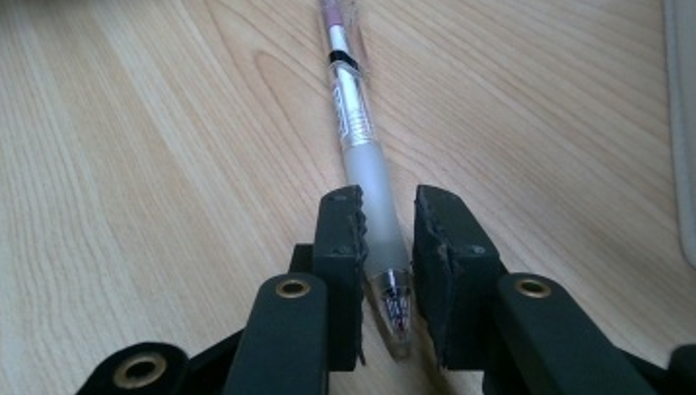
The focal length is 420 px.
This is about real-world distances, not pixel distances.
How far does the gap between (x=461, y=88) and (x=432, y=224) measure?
0.252ft

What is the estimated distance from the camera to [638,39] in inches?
5.75

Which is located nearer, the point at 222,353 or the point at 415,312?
the point at 222,353

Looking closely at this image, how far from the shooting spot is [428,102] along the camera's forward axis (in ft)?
0.463

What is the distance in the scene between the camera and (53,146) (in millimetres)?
150

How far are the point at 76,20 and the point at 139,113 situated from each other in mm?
78

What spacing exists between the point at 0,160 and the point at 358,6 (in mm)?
145

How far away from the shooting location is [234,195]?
0.130 metres

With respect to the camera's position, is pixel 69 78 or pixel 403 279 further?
pixel 69 78

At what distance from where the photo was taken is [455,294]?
2.83 inches

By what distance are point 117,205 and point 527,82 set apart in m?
0.139

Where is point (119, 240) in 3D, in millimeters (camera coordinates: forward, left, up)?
(126, 68, -13)

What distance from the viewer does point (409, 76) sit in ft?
0.487

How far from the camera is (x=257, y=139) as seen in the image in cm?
14.1

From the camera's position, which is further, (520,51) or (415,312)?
(520,51)

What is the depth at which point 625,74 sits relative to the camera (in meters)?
0.138

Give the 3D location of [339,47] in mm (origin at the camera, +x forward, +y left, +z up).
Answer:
(144, 3, 51)
